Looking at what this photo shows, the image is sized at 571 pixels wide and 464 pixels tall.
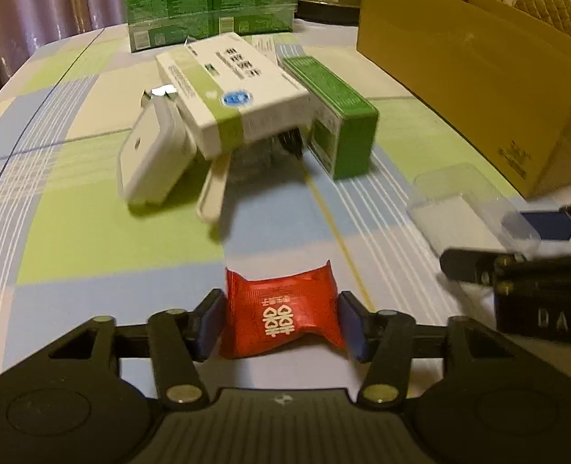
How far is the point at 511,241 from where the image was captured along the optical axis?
0.171 meters

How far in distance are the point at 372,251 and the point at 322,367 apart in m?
0.081

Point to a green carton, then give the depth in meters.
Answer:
(334,119), 0.213 meters

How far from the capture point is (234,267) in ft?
0.636

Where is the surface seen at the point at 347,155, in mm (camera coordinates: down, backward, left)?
(-54, -230, -43)

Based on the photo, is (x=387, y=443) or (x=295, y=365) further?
(x=295, y=365)

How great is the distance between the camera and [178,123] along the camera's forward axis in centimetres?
19.0

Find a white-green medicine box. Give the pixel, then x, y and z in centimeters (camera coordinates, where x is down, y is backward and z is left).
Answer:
(235, 96), at (-8.2, -19.0, 3.0)

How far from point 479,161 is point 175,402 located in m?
0.313

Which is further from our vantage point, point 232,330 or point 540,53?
point 540,53

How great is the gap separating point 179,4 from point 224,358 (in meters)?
0.476

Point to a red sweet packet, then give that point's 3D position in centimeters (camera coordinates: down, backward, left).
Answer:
(284, 316), at (3.7, -14.4, 0.0)

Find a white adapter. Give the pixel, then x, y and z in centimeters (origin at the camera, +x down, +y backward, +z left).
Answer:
(154, 154), at (-4.6, -18.8, 7.9)

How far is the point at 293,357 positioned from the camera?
0.159 metres

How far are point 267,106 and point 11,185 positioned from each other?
0.827ft

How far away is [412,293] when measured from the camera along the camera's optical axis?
184 mm

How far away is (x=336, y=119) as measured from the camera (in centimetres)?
21.2

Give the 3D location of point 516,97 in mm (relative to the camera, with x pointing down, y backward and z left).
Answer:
(-111, -217, -195)

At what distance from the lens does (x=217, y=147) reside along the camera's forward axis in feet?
0.622

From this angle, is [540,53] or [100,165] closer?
[540,53]

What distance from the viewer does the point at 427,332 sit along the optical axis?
0.310ft
